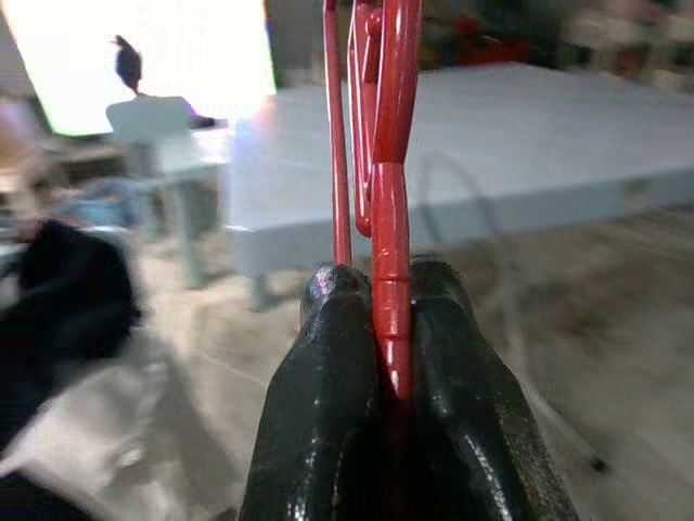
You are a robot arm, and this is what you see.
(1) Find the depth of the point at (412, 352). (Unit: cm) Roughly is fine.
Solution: 7 cm
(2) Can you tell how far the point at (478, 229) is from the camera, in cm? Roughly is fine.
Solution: 38 cm
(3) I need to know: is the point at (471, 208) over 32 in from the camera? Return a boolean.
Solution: false
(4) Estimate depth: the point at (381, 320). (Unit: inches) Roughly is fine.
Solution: 3 in
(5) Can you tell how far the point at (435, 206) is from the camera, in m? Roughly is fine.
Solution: 0.36 m
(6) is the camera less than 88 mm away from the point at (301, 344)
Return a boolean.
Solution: true
